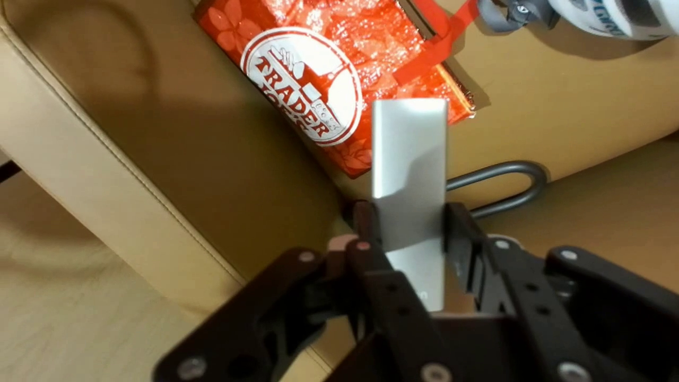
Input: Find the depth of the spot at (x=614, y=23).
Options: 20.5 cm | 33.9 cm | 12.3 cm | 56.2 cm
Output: 33.9 cm
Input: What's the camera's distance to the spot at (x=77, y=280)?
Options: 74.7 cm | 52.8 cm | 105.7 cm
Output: 74.7 cm
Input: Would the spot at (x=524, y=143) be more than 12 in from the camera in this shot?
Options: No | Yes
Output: Yes
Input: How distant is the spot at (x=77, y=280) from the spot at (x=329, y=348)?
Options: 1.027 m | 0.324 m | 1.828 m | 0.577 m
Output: 0.577 m
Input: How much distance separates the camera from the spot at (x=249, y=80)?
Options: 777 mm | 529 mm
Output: 529 mm
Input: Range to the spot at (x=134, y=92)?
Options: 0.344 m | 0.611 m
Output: 0.344 m
